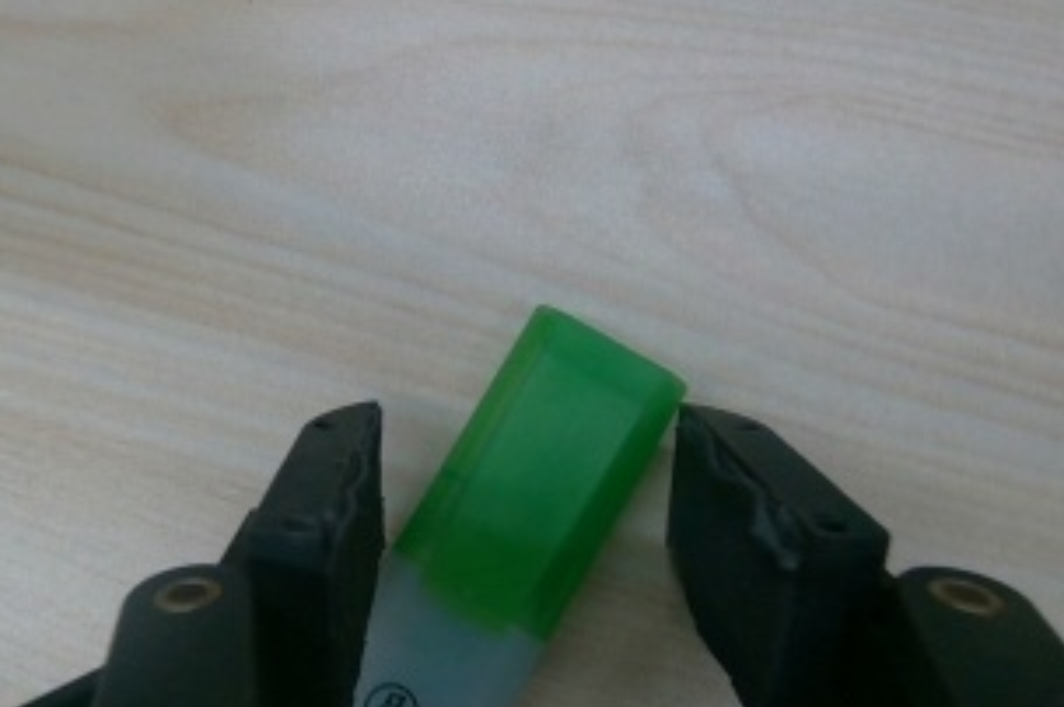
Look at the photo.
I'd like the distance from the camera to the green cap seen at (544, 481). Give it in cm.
About 10.6 cm.

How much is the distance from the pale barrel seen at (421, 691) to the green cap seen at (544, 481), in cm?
About 3.2 cm.

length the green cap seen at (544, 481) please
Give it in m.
About 0.043 m.

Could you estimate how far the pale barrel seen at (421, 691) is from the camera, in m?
About 0.098 m.

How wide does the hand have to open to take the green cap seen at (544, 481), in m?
About 0.025 m.

